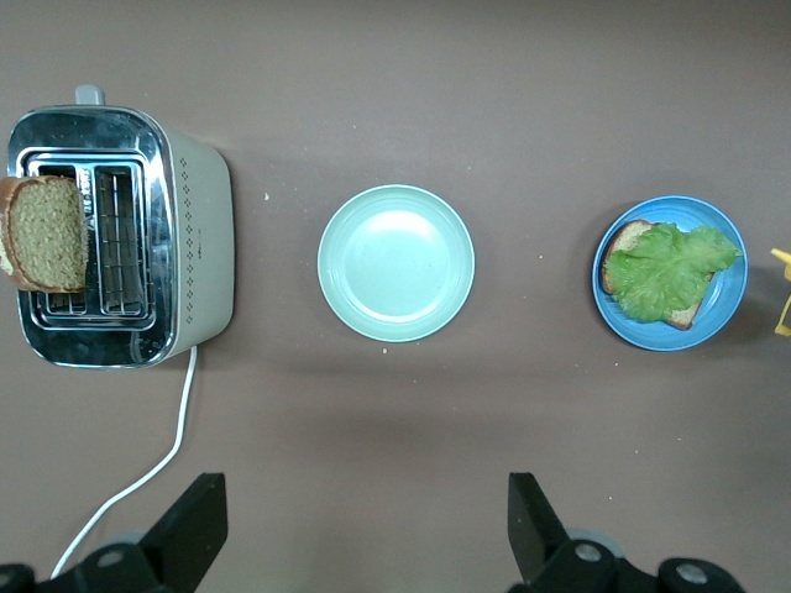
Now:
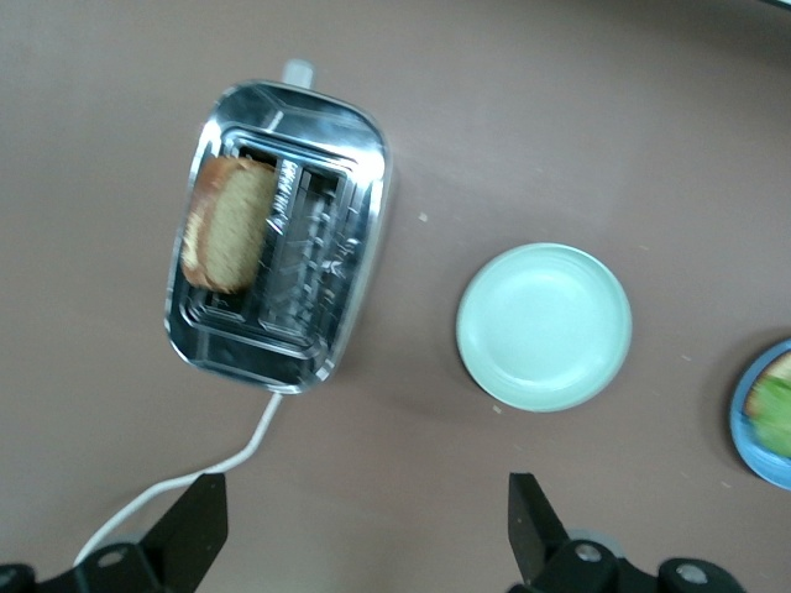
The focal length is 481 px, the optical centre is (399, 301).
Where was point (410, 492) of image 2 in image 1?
[332, 448]
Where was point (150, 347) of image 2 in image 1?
[65, 378]
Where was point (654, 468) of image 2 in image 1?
[546, 367]
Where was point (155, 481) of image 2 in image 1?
[104, 500]
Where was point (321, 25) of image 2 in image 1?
[130, 56]
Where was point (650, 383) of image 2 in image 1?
[516, 289]
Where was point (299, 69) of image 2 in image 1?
[88, 92]
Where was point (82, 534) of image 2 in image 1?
[51, 566]
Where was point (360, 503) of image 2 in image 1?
[290, 470]
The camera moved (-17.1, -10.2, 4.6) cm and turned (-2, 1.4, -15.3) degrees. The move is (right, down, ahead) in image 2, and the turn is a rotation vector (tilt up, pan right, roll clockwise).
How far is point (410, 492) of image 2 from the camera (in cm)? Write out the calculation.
In image 1: (332, 448)
Lens distortion: small
With the camera's turn undone = (332, 448) rotated by (2, -1.4, 15.3) degrees = (287, 406)
Disparity in x = 287 − 410 = -123 px
Pixels from centre = 287 − 399 = -112 px
Depth = (focal length × move right − pixels from centre × move ahead) / disparity = (481 × (-17.1) − (-112) × 4.6) / (-123) = (-8225.1 − (-515.2)) / (-123) = -7709.9 / (-123) = 62.7 cm
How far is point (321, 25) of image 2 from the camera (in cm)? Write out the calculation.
In image 1: (130, 56)
Lens distortion: small
With the camera's turn undone = (130, 56) rotated by (2, -1.4, 15.3) degrees = (188, -35)
Disparity in x = 188 − 321 = -133 px
Pixels from centre = 188 − 399 = -211 px
Depth = (focal length × move right − pixels from centre × move ahead) / disparity = (481 × (-17.1) − (-211) × 4.6) / (-133) = (-8225.1 − (-970.6)) / (-133) = -7254.5 / (-133) = 54.5 cm
